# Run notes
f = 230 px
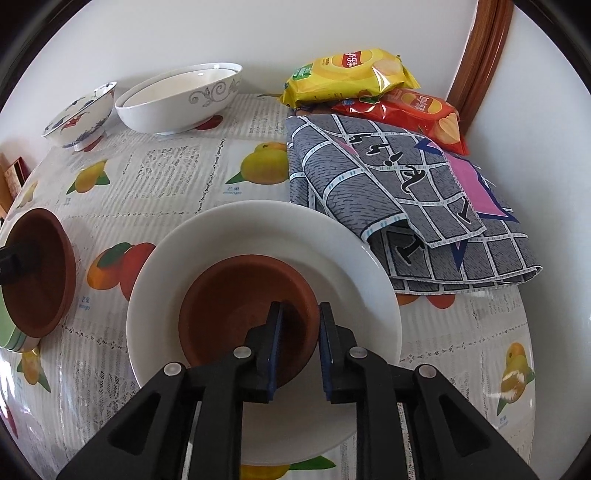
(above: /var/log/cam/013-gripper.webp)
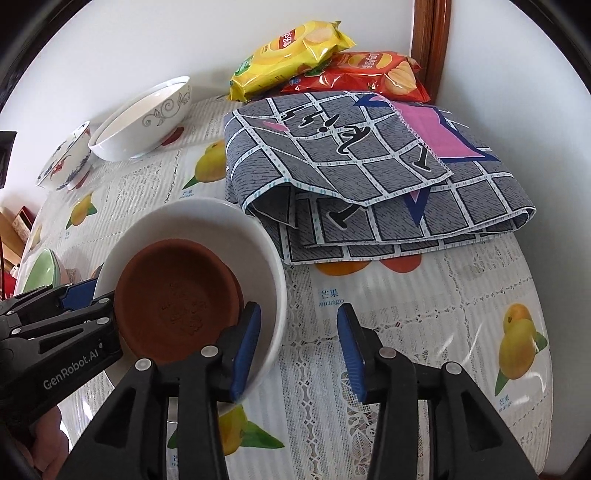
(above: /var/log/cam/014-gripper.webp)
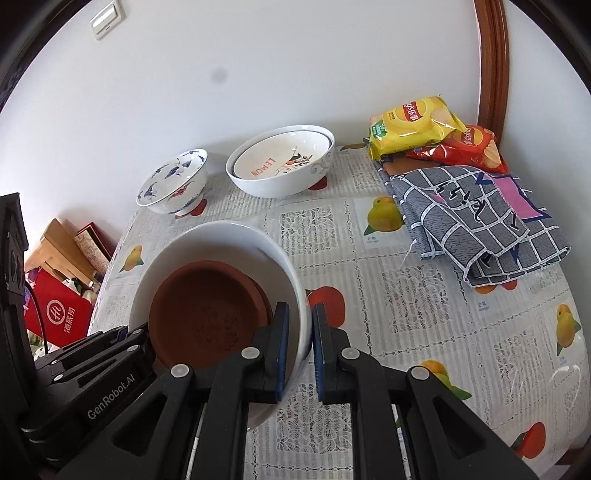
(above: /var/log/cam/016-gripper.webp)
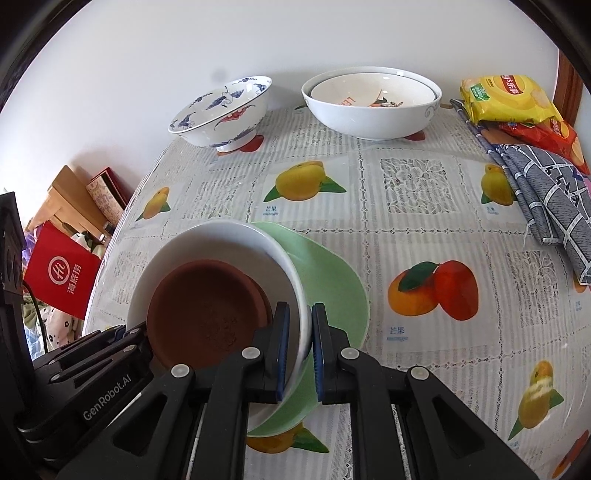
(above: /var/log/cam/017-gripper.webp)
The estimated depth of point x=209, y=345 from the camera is 0.116 m.
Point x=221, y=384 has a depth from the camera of 0.060 m.
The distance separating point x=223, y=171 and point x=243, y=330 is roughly 0.261 m.
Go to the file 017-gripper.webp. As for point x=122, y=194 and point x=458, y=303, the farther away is point x=122, y=194.
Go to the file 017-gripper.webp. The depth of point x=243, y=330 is 0.117 m.
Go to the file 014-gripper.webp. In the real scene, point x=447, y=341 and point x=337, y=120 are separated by 0.202 m, point to point.
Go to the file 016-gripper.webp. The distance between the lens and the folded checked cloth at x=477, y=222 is 0.232 m.
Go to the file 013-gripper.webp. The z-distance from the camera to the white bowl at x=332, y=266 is 0.117 m.
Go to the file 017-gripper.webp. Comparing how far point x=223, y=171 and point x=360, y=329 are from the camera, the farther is point x=223, y=171.
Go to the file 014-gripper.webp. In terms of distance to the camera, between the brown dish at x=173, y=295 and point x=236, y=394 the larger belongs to the brown dish at x=173, y=295.
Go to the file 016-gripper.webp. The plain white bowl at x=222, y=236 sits 0.135 m from the camera.
